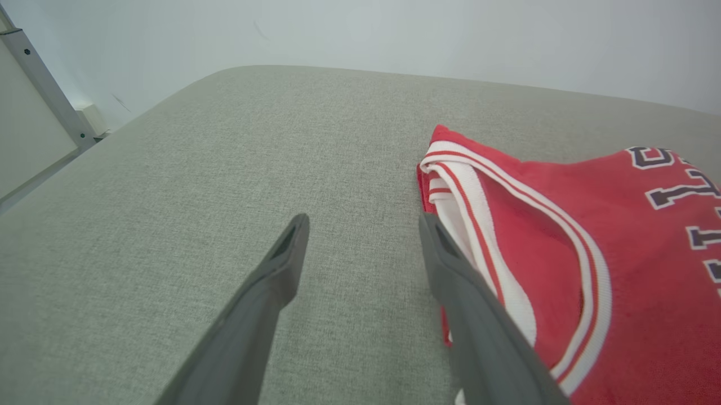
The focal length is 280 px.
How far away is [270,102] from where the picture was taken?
31.7 cm

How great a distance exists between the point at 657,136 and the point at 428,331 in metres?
0.353

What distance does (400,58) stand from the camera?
0.579m

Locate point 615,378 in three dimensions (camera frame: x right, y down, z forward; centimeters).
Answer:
(11.9, 7.6, 12.1)

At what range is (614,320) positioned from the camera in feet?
0.418

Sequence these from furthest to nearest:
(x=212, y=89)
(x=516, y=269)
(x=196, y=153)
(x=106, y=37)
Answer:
1. (x=106, y=37)
2. (x=212, y=89)
3. (x=196, y=153)
4. (x=516, y=269)

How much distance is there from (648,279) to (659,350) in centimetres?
3.5

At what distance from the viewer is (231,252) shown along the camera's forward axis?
17.6cm

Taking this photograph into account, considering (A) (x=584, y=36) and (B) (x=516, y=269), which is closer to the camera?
(B) (x=516, y=269)

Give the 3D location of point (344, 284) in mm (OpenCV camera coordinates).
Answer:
(-10, 41, 163)

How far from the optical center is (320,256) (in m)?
0.174

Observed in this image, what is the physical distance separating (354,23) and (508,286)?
60.0 centimetres

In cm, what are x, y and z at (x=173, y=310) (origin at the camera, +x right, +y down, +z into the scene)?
(-10.7, 5.5, 15.4)

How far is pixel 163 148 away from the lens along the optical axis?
0.835 ft

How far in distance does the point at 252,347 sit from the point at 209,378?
0.039 feet

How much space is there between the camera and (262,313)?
7.2 centimetres

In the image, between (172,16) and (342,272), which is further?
(172,16)

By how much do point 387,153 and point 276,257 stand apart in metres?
0.174

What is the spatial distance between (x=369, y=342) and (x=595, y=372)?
0.107m

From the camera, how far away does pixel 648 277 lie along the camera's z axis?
13.6 centimetres

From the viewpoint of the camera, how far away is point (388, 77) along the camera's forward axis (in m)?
0.383

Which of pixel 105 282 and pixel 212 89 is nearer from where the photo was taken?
pixel 105 282

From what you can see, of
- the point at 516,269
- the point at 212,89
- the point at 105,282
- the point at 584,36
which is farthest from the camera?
the point at 584,36
